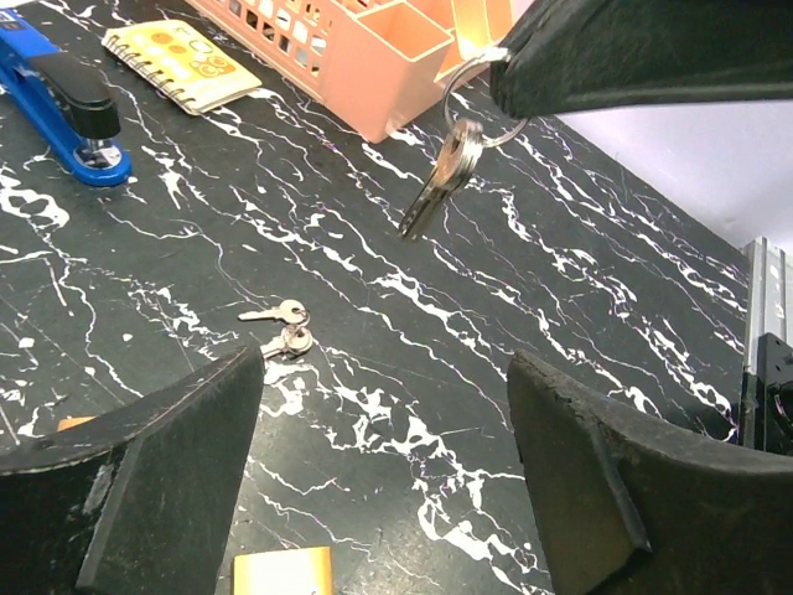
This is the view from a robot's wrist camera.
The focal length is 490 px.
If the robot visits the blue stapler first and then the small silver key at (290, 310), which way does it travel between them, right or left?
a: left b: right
b
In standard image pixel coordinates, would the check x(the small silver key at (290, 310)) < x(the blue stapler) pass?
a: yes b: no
b
